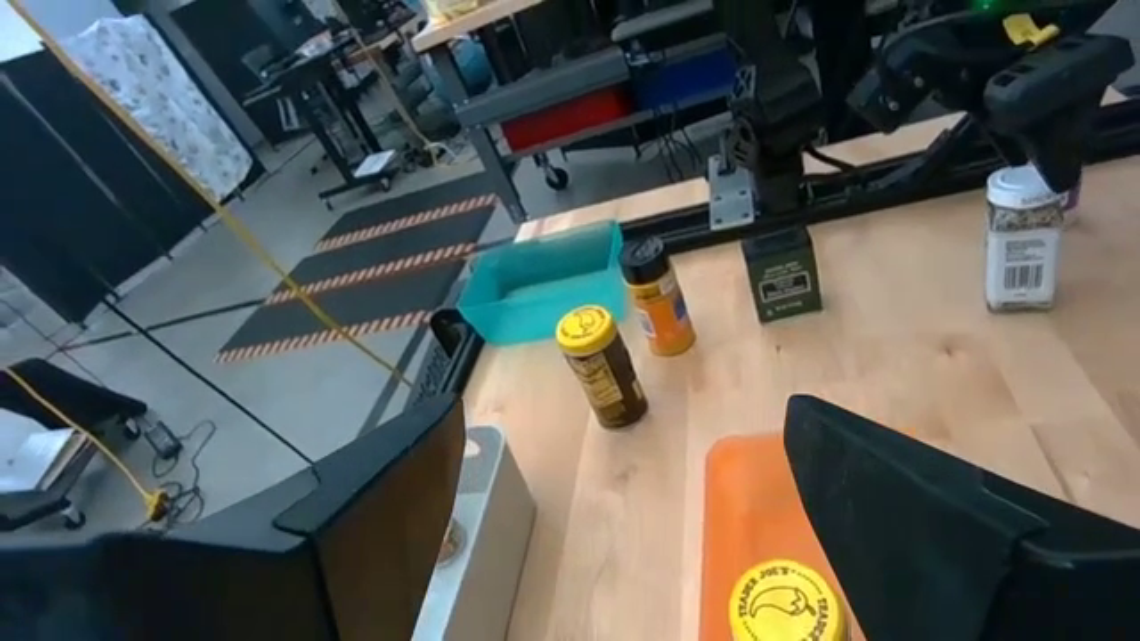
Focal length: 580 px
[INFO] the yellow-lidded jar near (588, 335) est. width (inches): 1.8
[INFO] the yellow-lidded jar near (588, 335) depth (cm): 45.9
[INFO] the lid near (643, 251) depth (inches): 20.3
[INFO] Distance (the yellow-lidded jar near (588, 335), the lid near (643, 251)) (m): 0.105
